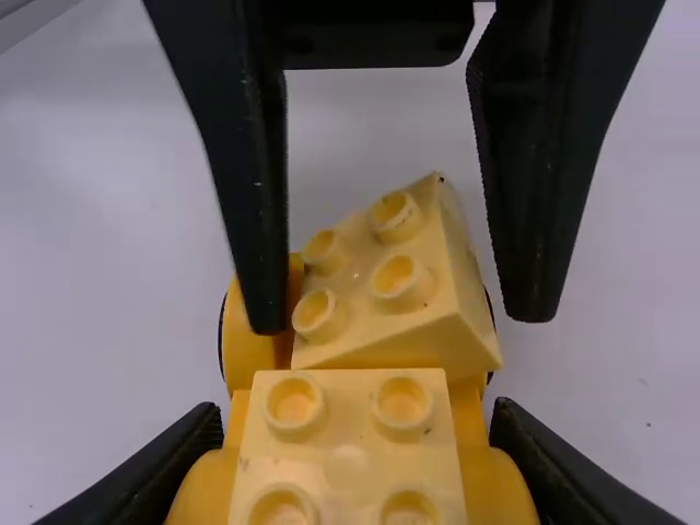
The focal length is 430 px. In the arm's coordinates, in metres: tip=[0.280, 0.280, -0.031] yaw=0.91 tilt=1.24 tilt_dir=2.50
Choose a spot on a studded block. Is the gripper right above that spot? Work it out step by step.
Studded block: pixel (349, 444)
Where the gripper would land: (354, 424)
Error right in the picture ≈ 0.001 m
Error up in the picture ≈ -0.016 m
Picture right, in the arm's axes = (cos(yaw), sin(yaw)) = (cos(0.91), sin(0.91)) = (0.614, 0.790)
Picture up, in the arm's axes = (-sin(yaw), cos(yaw)) = (-0.790, 0.614)
Move = error right · picture right + error up · picture up = 0.001 · (0.614, 0.790) + (-0.016) · (-0.790, 0.614) = (0.013, -0.009) m
Goal = tip + move = (0.280, 0.280) + (0.013, -0.009) = (0.293, 0.271) m
Distance to move = √(0.013² + (-0.009)²) = 0.016 m
Lined up (within 0.02 m)? 0.016 < 0.02, so yes
